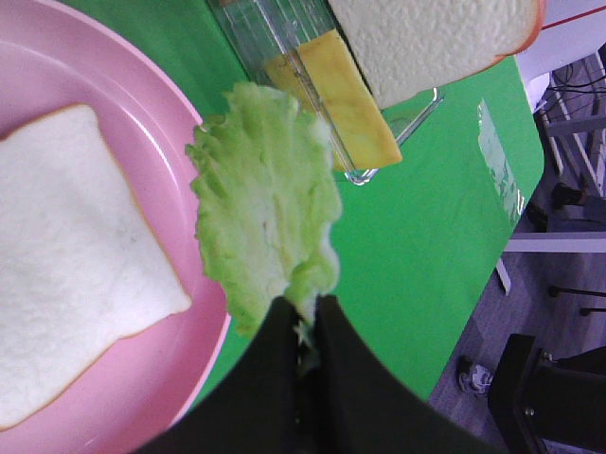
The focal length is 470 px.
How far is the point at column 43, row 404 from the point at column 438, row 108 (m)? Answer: 0.393 m.
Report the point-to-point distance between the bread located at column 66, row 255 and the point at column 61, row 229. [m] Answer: 0.011 m.
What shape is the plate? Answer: Round
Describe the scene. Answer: A dark gripper holds a piece of leafy green lettuce above a green tabletop. To the left is a pink plate with a slice of white bread on it, and at the top are another bread slice and a clear container with something yellow. Part of a floor and some equipment can be seen beyond the table's edge.
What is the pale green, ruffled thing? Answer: A lettuce leaf
